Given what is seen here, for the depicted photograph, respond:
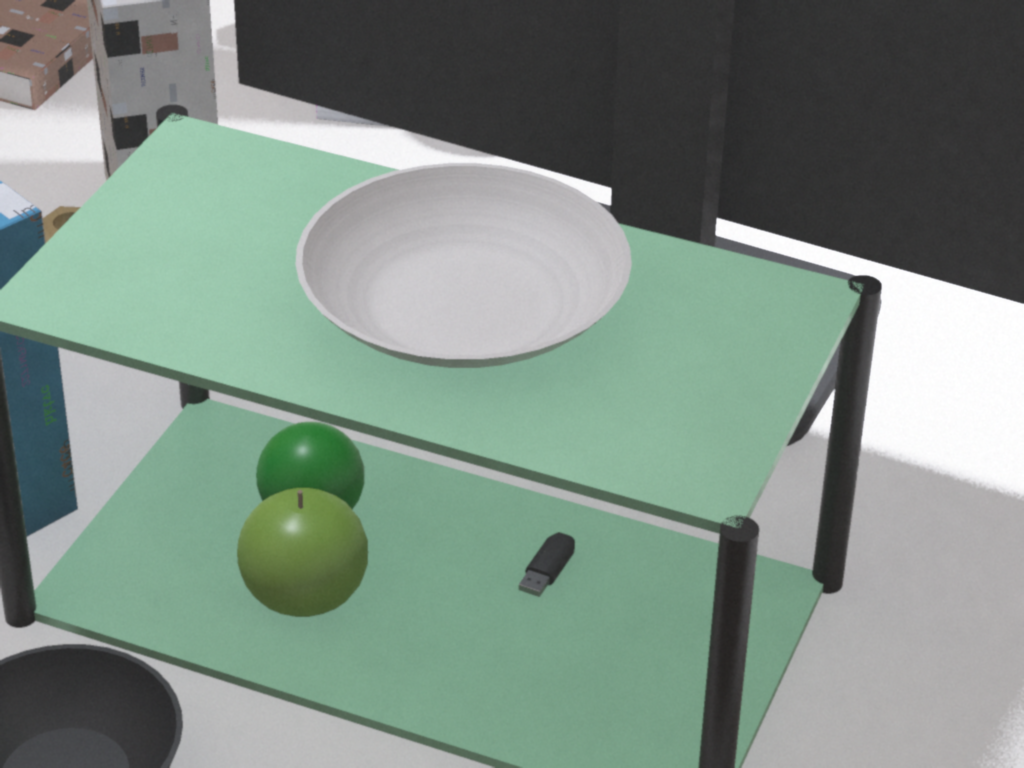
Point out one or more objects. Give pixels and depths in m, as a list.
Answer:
- USB stick (547, 563): 1.299 m
- monitor (705, 113): 1.351 m

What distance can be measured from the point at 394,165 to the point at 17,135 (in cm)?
24.6

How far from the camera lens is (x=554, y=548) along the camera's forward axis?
4.291 feet

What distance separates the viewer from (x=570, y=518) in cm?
134.2

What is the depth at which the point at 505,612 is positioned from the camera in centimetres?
128.5

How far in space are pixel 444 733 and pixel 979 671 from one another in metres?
0.272

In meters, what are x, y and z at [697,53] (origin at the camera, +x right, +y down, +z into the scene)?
(0.098, -0.174, 1.331)

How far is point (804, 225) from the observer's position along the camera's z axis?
4.584 ft

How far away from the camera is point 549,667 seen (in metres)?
1.255

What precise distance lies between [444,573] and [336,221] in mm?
217

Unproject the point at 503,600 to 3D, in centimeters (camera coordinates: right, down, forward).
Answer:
(-0.4, 11.1, 129.2)

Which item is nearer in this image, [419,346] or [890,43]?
[419,346]

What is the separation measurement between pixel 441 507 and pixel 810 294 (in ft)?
0.860

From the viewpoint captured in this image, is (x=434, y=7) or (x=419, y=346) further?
(x=434, y=7)

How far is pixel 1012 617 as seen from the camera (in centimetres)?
129.7

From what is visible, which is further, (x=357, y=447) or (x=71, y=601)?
(x=357, y=447)

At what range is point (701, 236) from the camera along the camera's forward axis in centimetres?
140.1

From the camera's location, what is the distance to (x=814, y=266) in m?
1.517
